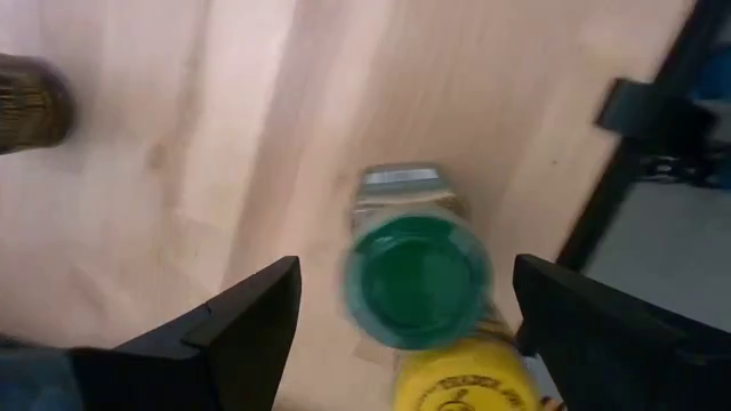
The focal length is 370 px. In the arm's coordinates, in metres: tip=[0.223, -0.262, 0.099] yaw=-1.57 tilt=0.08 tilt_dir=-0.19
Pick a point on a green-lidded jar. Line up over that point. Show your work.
Green-lidded jar: pixel (419, 283)
Spot straight below the gripper: (402, 273)
Gap right in the image ≈ 0.005 m
Gap up in the image ≈ -0.002 m
Image right, in the arm's axes = (cos(yaw), sin(yaw)) = (cos(-1.57), sin(-1.57)) = (0.001, -1.000)
Image up, in the arm's axes = (-sin(yaw), cos(yaw)) = (1.000, 0.001)
Move = gap right × image right + gap up × image up = 0.005 × (0.001, -1.000) + (-0.002) × (1.000, 0.001) = (-0.002, -0.005) m
Goal = tip + move = (0.223, -0.262) + (-0.002, -0.005) = (0.221, -0.267) m
Distance to move = √((-0.002)² + (-0.005)²) = 0.005 m
Lined up before the move (within 0.02 m)? 0.005 < 0.02, so yes
